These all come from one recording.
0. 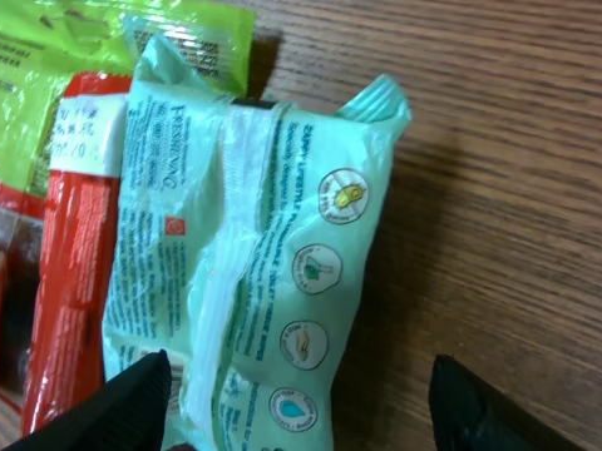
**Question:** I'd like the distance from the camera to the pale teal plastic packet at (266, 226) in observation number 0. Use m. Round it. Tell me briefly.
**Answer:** About 0.10m.

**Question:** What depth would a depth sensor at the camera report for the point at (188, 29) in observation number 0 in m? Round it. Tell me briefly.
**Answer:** Looks like 0.12m.

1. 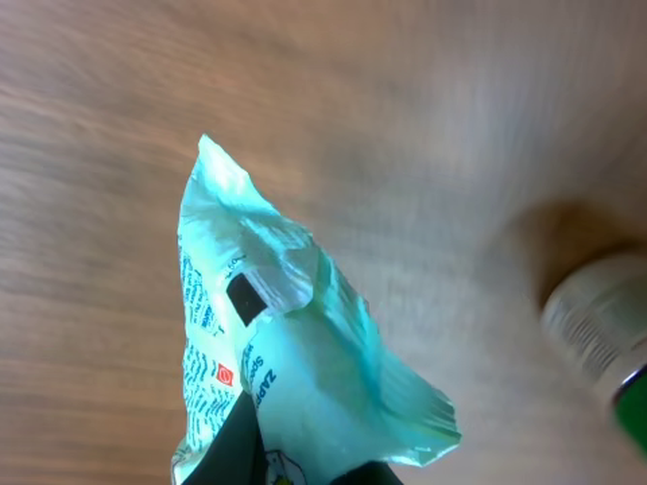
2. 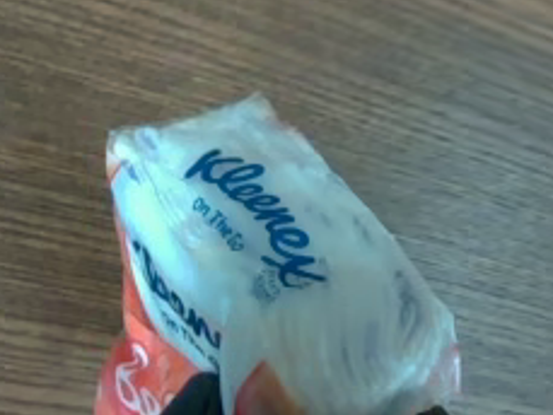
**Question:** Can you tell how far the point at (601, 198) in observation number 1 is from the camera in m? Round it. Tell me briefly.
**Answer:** 0.21m, roughly.

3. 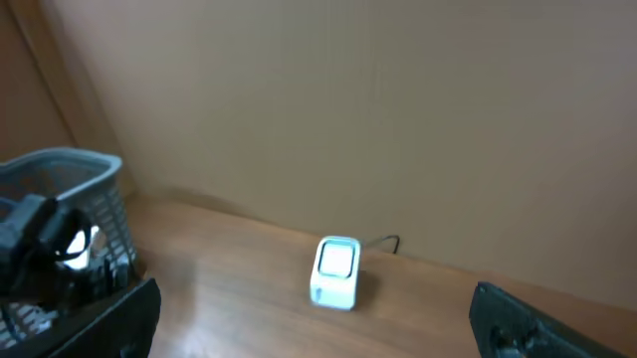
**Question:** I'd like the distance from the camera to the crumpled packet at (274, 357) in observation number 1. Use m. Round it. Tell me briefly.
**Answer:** Estimated at 0.07m.

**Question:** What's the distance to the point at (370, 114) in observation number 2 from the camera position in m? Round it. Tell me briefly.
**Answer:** About 0.17m.

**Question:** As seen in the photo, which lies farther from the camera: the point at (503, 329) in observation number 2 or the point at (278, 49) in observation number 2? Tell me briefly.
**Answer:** The point at (503, 329) in observation number 2 is further away.

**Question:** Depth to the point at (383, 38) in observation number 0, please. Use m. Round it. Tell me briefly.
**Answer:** Somewhere near 0.12m.

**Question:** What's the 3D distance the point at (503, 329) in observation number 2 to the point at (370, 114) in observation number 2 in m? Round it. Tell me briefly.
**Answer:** Close to 0.06m.

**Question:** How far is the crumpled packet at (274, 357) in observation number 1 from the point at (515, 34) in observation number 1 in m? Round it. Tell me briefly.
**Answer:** About 0.15m.

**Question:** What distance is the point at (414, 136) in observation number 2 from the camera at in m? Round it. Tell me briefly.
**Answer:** Roughly 0.17m from the viewpoint.

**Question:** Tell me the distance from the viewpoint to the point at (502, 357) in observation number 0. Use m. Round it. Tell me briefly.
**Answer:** Roughly 0.11m from the viewpoint.

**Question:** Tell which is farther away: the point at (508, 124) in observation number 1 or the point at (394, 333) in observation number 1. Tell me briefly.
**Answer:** The point at (394, 333) in observation number 1 is further.

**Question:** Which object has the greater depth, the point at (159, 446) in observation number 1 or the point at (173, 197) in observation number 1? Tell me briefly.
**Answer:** The more distant is the point at (159, 446) in observation number 1.

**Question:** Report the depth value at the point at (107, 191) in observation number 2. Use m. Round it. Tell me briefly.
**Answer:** About 0.15m from the camera.

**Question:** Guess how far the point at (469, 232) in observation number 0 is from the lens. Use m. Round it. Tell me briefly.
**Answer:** It's 0.11m away.

